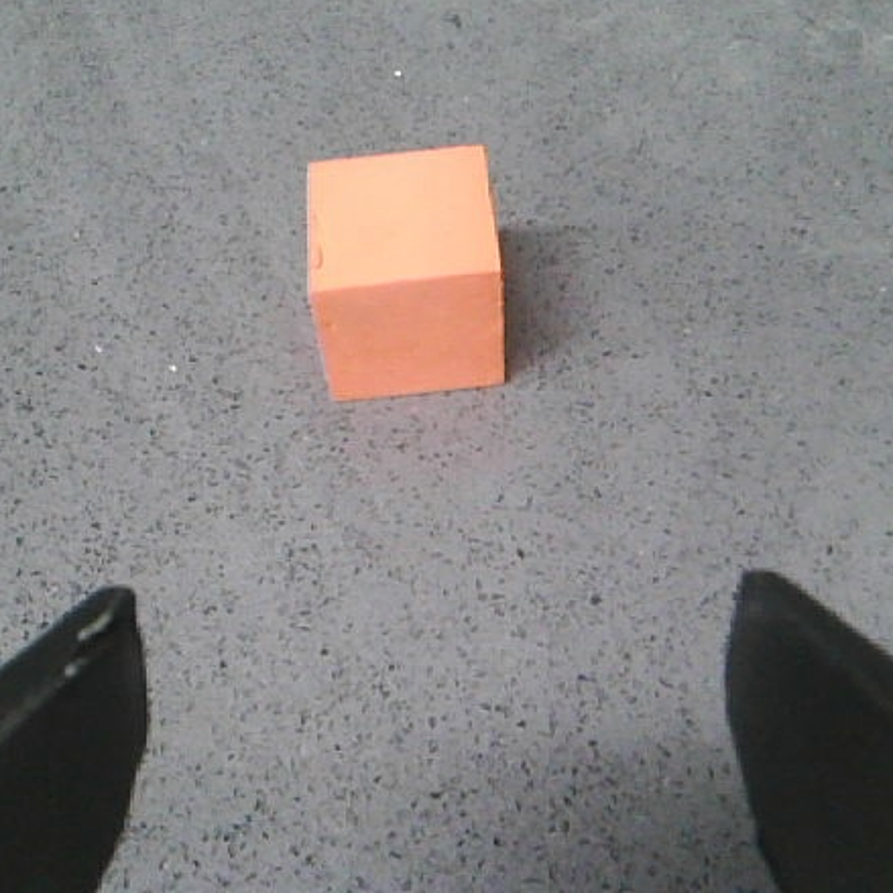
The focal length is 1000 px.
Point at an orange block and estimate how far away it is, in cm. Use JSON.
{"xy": [405, 267], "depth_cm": 30.9}
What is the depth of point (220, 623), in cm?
30.7
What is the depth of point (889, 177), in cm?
40.3
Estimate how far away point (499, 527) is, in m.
0.320
